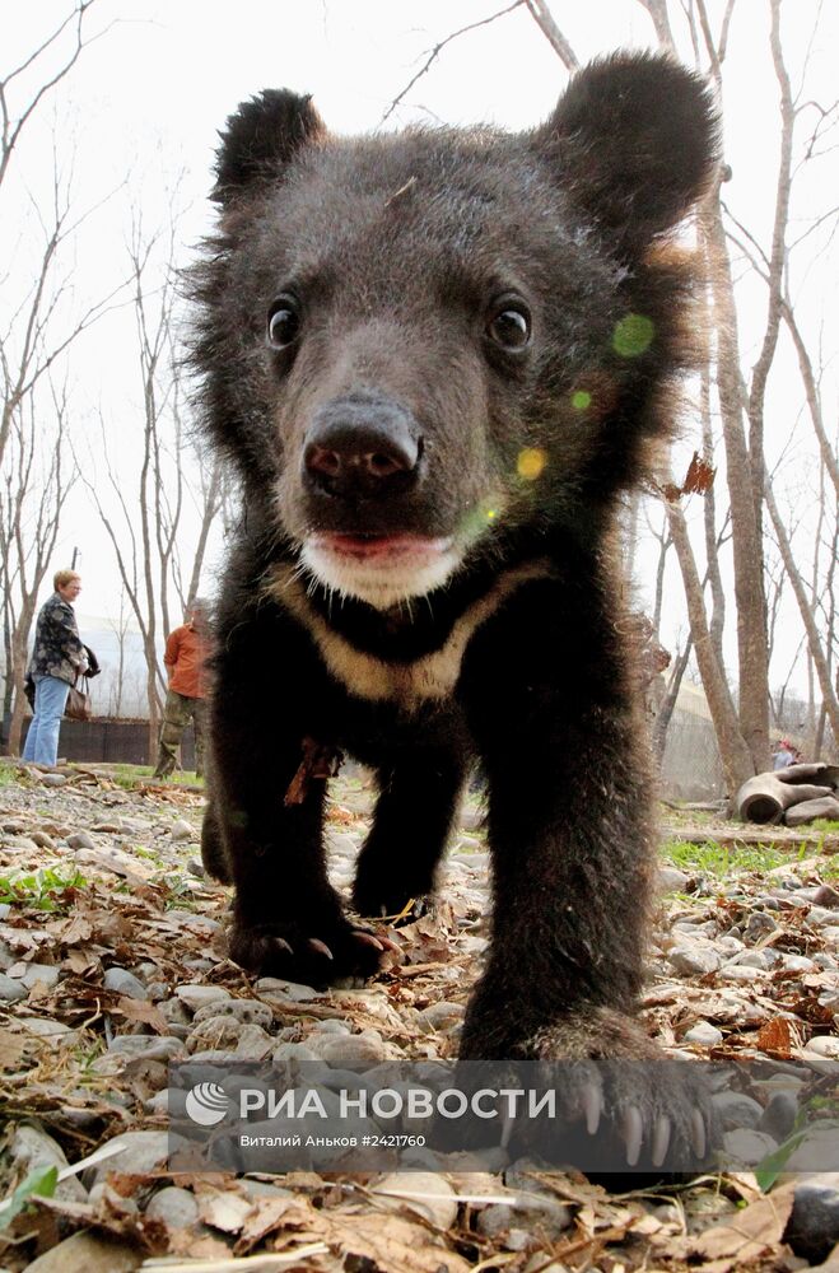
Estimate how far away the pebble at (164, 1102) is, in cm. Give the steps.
Edge pixels: (143, 1107), (183, 1095)
Real size: about 7.2 cm
Apparent size = sqrt((183 - 143)^2 + (1107 - 1095)^2) = 42 px
Focal length: about 1080 px
Depth = focal length * real size / apparent size = 1080 * 7.2 / 42 = 185.1 cm
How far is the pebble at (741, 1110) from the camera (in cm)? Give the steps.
Edge pixels: (716, 1109), (763, 1109)
Real size: about 8.9 cm
Apparent size = 763 - 716 = 47 px
Depth = focal length * real size / apparent size = 1080 * 8.9 / 47 = 204.5 cm
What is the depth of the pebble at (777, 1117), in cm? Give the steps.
Edge pixels: (793, 1094), (777, 1143)
Real size: about 9.7 cm
Apparent size = sqrt((793 - 777)^2 + (1143 - 1094)^2) = 52 px
Depth = focal length * real size / apparent size = 1080 * 9.7 / 52 = 201.5 cm
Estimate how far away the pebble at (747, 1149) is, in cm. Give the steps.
Edge pixels: (723, 1146), (778, 1146)
Real size: about 9.7 cm
Apparent size = 778 - 723 = 55 px
Depth = focal length * real size / apparent size = 1080 * 9.7 / 55 = 190.5 cm
